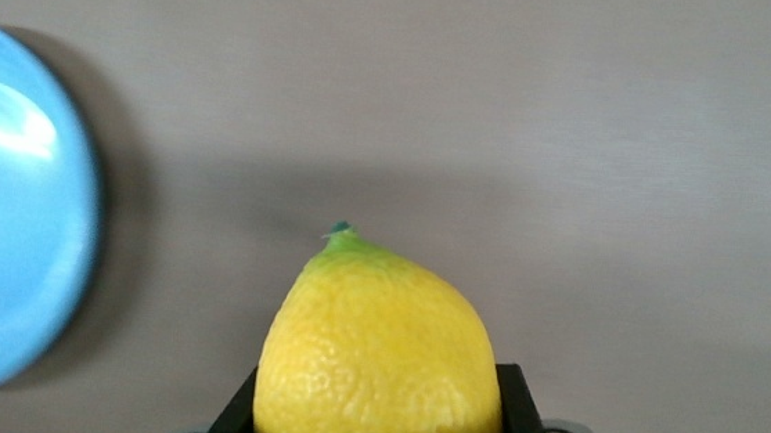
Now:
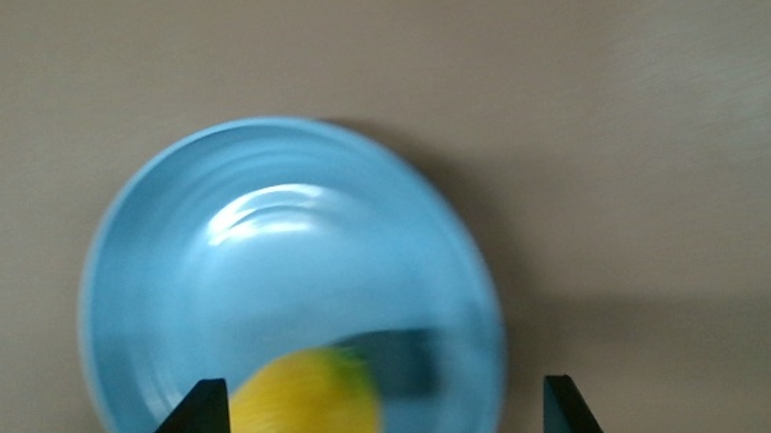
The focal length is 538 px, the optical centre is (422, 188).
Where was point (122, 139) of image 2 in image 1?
out of view
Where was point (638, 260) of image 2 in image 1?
[222, 182]
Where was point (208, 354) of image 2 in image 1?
out of view
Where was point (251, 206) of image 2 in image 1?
out of view
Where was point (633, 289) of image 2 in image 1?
[215, 204]
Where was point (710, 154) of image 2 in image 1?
[285, 109]
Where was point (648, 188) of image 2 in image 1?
[238, 127]
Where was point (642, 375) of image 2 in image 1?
[211, 273]
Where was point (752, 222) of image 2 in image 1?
[304, 166]
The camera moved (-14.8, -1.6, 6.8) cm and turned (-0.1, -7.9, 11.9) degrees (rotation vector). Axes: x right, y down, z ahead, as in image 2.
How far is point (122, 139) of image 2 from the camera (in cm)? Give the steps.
Same point in image 1: out of view, so can't triangulate
Depth ≈ 27.0 cm
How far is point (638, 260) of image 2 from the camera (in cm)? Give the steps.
Same point in image 1: (222, 182)
Lens distortion: small
Without the rotation = (222, 182) rotated by (0.1, 7.9, -11.9) degrees = (305, 214)
Parallax in x = 305 − 638 = -333 px
Pixels from centre = 305 − 422 = -117 px
Depth = (focal length × move right − pixels from centre × move ahead) / parallax = (538 × (-14.8) − (-117) × 6.8) / (-333) = (-7962.4 − (-795.6)) / (-333) = -7166.8 / (-333) = 21.5 cm
